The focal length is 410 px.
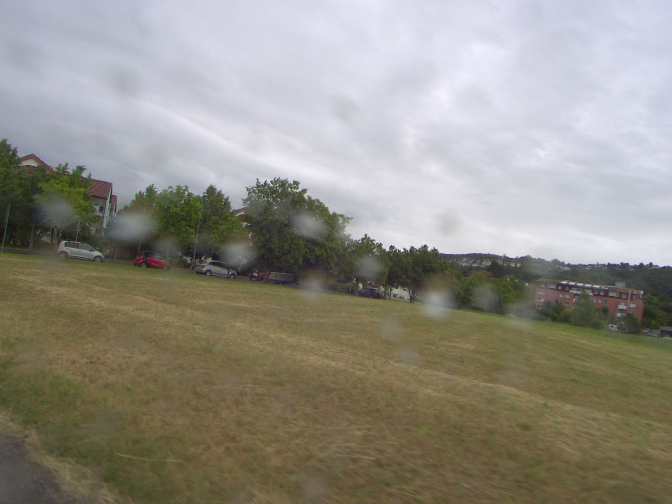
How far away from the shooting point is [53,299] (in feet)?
29.1

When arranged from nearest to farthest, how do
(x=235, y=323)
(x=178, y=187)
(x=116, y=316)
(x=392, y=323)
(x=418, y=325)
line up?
(x=116, y=316), (x=235, y=323), (x=392, y=323), (x=418, y=325), (x=178, y=187)

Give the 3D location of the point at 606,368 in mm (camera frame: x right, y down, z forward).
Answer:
(7612, 3172, 11650)

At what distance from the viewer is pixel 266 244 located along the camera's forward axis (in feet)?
130

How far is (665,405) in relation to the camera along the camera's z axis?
7.12 metres

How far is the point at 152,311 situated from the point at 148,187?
1741 inches

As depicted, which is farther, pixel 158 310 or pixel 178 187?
pixel 178 187

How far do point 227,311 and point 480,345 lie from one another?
788cm

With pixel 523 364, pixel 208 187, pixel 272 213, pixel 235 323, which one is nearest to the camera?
pixel 235 323

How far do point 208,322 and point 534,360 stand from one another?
8522 millimetres

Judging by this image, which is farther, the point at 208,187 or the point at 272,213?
the point at 208,187

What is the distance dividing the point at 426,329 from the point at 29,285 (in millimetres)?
12685

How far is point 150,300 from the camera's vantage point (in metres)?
11.5

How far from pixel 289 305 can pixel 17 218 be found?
30.8 m

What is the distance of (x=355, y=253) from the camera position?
165 feet

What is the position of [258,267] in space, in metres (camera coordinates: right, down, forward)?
(-11.32, 2.13, 60.25)

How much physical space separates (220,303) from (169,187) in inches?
947

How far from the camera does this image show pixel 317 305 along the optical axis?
775 inches

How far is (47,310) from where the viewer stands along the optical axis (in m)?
7.57

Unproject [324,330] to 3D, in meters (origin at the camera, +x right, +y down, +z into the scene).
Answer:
(-0.31, 1.95, 10.61)

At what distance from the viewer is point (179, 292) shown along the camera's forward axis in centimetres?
1567

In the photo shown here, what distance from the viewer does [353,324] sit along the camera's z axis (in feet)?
44.1
